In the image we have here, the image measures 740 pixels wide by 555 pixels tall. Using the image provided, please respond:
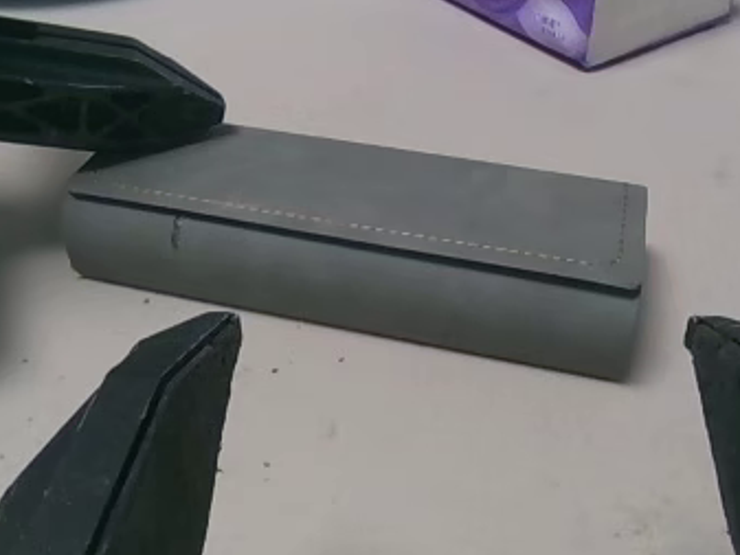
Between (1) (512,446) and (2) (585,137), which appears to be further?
(2) (585,137)

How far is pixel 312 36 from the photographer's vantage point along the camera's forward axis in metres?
0.364

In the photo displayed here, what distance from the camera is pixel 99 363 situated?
21.2cm

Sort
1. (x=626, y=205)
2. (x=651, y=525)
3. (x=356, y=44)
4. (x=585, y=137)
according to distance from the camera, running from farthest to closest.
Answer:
(x=356, y=44)
(x=585, y=137)
(x=626, y=205)
(x=651, y=525)

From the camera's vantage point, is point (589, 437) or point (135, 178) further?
point (135, 178)

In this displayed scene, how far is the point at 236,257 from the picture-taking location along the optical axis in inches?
8.80

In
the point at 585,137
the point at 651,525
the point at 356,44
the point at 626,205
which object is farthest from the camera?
the point at 356,44

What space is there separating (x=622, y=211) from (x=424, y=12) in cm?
19.8

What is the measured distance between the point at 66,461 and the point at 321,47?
0.961ft

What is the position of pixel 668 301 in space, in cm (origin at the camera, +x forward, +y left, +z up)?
(23.4, -8.2, -0.6)

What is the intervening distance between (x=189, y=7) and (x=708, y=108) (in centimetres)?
22.4

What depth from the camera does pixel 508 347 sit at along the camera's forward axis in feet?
0.702

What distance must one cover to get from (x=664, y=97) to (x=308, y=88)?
0.445 ft

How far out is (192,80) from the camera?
24.2 cm

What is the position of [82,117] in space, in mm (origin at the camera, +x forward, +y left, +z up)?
(226, 75, 42)

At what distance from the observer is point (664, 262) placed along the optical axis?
0.248 meters

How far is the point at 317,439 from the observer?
19.5cm

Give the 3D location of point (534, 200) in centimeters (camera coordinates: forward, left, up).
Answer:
(22.6, -4.4, 2.0)

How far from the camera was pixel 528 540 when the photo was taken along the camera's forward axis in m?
0.175

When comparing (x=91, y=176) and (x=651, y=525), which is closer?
(x=651, y=525)

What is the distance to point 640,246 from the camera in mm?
209

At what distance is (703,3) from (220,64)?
206 millimetres

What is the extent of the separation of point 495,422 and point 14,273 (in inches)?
5.44
